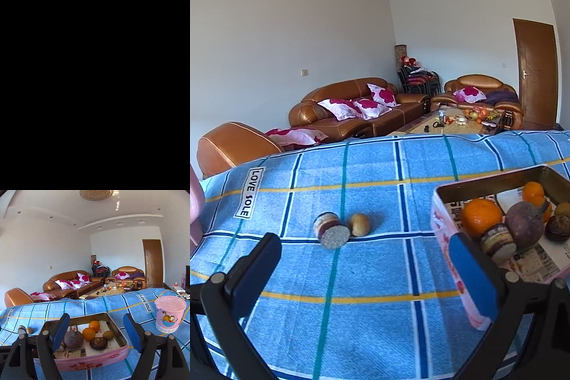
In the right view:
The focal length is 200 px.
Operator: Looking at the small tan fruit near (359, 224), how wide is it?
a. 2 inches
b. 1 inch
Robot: b
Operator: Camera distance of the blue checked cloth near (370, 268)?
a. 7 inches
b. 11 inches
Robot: a
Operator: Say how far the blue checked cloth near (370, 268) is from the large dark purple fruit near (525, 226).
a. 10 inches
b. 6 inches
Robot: b
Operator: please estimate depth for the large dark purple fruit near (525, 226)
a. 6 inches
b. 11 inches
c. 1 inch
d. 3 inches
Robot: a
